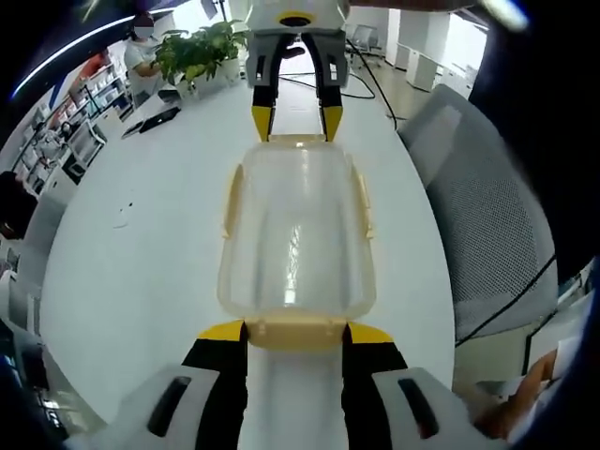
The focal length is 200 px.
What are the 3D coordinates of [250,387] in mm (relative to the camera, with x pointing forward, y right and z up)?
(175, -54, -182)

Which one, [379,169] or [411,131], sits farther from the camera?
[411,131]

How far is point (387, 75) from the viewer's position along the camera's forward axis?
264.0cm

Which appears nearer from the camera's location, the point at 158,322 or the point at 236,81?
the point at 158,322

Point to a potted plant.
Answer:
(202, 42)

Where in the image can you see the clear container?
(296,233)

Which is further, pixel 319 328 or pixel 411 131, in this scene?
pixel 411 131

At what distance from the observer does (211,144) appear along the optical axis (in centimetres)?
37.8

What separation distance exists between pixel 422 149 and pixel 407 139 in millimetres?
48

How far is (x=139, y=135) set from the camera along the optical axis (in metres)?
0.489

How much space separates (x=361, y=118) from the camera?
399 millimetres

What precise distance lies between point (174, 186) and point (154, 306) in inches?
8.93

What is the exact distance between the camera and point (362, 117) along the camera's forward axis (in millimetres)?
402

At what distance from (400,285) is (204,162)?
399 millimetres

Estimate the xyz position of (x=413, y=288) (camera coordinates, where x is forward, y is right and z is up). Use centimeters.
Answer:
(22.0, 15.3, -7.4)

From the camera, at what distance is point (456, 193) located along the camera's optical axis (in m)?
0.260

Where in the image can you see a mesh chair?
(487,216)

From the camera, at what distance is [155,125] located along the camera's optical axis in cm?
48.7

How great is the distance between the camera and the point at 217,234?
271mm

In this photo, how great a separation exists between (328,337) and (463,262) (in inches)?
10.41
